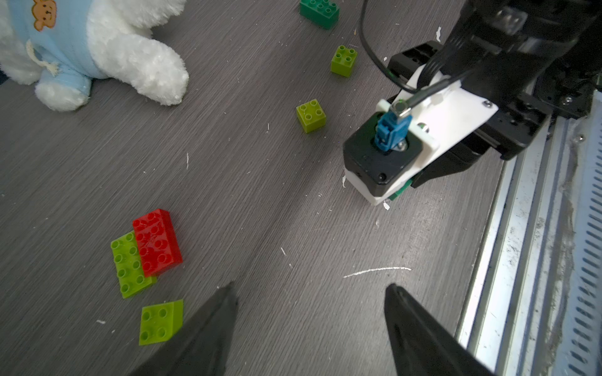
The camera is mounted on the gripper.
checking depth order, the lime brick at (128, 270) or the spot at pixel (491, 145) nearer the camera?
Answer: The spot at pixel (491, 145).
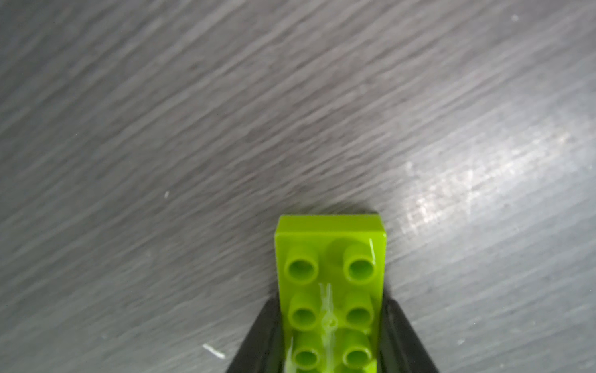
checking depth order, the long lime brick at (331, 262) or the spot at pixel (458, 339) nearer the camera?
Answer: The long lime brick at (331, 262).
